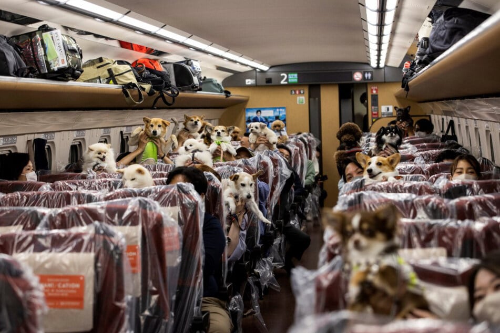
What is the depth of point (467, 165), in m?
3.867
